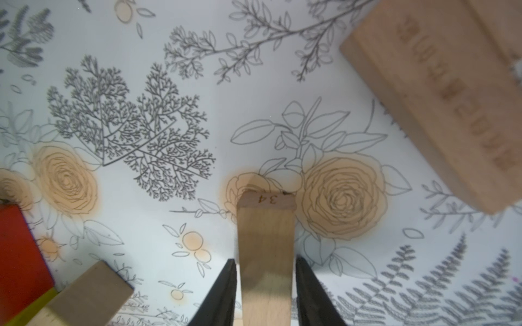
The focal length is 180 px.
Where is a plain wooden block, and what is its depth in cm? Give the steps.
Position in the image: (265, 211)
Endpoints: (239, 258), (293, 260)
Size in the image = sqrt((293 - 239)**2 + (260 - 258)**2) = 54 px
Physical size ~ 2.4 cm
Distance from the camera = focal length * physical size / size in the image = 180 * 2.4 / 54 = 8.0 cm
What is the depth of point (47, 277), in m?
0.127
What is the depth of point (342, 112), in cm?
7.5
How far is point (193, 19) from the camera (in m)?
0.073
